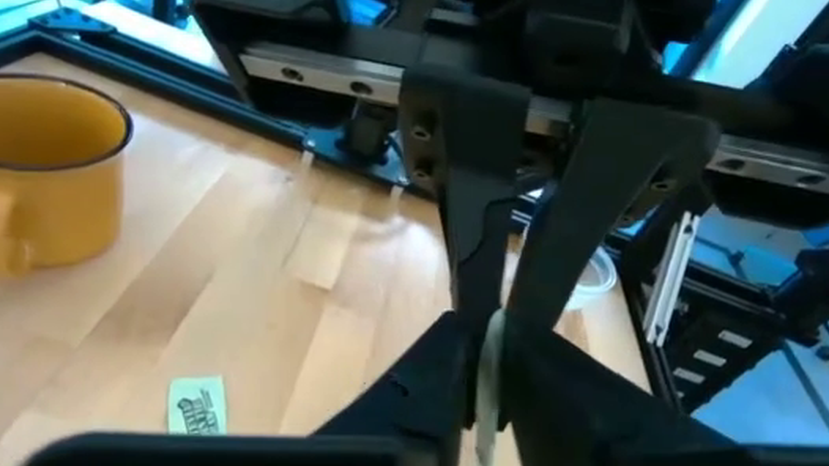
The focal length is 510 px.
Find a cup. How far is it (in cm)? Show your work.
Location: (29, 134)
Endpoints: (11, 74), (62, 264)
Span in the image = √((62 − 11)² + (264 − 74)²) = 197 px
True span ≈ 13.7 cm
Distance from the camera = focal length × true span ÷ span in the image = 510 × 13.7 ÷ 197 = 35.5 cm
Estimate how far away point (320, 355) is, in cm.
39.7
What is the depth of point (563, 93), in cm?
13.7
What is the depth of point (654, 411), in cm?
6.4
